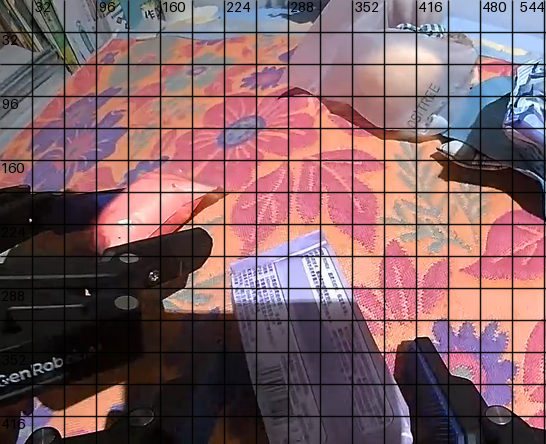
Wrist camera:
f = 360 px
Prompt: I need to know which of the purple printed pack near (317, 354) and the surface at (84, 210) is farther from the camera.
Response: The surface at (84, 210) is the more distant one.

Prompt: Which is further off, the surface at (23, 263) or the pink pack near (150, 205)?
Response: The pink pack near (150, 205).

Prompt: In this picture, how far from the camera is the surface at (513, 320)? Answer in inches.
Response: About 4.2 inches.

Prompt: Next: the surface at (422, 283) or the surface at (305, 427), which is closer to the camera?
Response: Looks like the surface at (305, 427).

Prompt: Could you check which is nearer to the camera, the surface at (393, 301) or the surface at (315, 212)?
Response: The surface at (393, 301) sits closer.

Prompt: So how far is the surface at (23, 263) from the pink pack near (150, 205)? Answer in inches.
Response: Around 2.8 inches, point to point.

